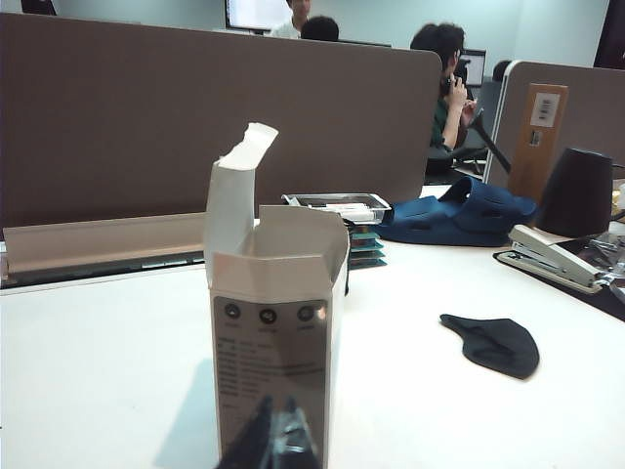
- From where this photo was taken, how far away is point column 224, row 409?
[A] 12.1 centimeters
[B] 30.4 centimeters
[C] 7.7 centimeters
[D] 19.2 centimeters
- B
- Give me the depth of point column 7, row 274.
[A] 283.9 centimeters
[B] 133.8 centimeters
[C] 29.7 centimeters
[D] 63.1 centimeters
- D
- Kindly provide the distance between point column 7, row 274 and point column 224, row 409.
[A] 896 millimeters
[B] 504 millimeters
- B
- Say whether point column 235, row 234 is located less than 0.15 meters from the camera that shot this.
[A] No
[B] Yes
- A
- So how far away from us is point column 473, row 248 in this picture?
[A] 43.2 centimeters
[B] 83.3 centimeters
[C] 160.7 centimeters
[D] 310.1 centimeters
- B
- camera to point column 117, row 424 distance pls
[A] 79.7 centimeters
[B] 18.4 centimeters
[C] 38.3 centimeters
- C
